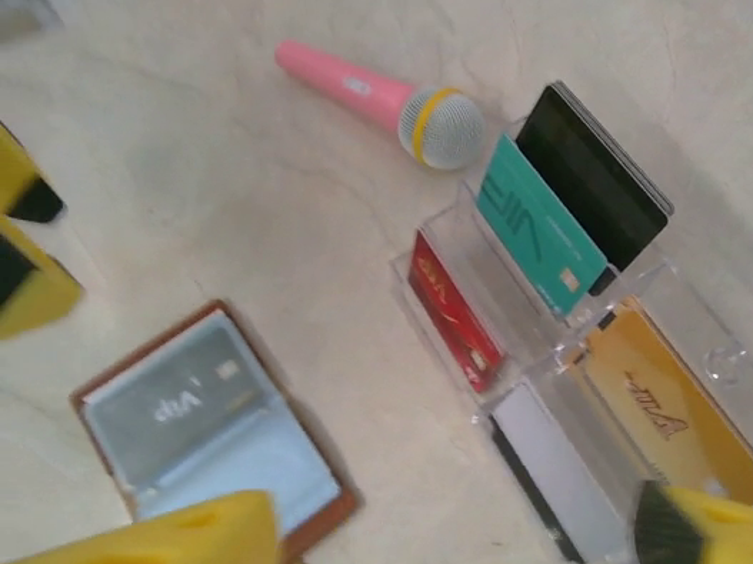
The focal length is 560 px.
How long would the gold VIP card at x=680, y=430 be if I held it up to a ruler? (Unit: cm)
8.0cm.
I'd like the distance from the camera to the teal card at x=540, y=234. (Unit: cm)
27.6cm.
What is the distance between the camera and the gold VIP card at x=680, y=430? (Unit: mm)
227mm.
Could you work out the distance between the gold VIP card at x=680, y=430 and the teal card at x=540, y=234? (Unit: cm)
11.0cm.
